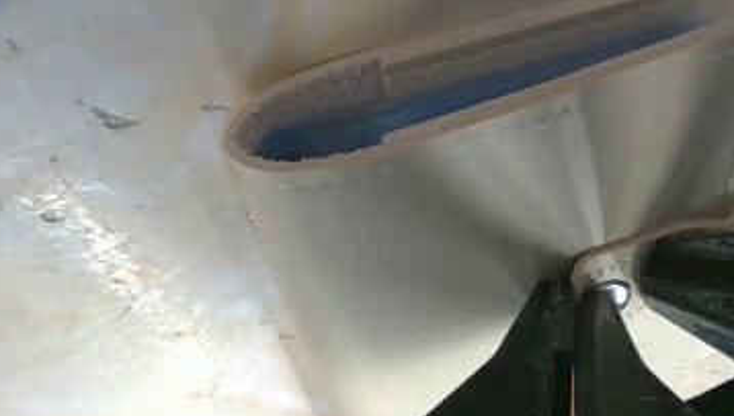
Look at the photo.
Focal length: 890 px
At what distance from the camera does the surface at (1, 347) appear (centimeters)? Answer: It's 14.0 centimeters away.
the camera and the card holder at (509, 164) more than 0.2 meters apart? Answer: Nope
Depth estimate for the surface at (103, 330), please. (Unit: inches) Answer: 5.7 inches from the camera.
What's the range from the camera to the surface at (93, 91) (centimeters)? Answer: 11.0 centimeters from the camera.
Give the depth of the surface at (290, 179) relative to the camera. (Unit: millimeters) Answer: I'd say 112 millimeters.
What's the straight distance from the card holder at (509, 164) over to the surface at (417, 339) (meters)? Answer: Around 0.038 meters, point to point.
